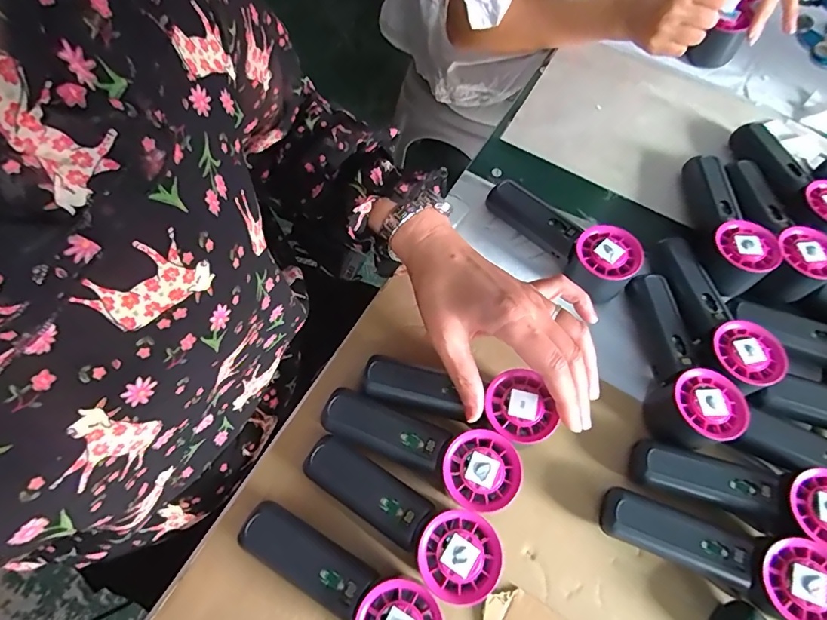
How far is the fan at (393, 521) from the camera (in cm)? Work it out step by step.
Edge pixels: (325, 436), (491, 590)
Actual span ~ 17.0 cm
Span in pixels = sqrt((491 - 325)**2 + (590 - 436)**2) = 226 px
Focal length ~ 460 px
Depth = focal length * actual span / span in pixels = 460 * 17.0 / 226 = 34.6 cm
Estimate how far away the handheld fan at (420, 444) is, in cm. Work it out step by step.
Edge pixels: (333, 391), (517, 493)
Actual span ~ 16.6 cm
Span in pixels = sqrt((517 - 333)**2 + (493 - 391)**2) = 210 px
Depth = focal length * actual span / span in pixels = 460 * 16.6 / 210 = 36.4 cm
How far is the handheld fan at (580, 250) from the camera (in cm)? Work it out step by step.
Edge pixels: (502, 180), (624, 288)
Actual span ~ 15.7 cm
Span in pixels = sqrt((624 - 502)**2 + (288 - 180)**2) = 163 px
Depth = focal length * actual span / span in pixels = 460 * 15.7 / 163 = 44.3 cm
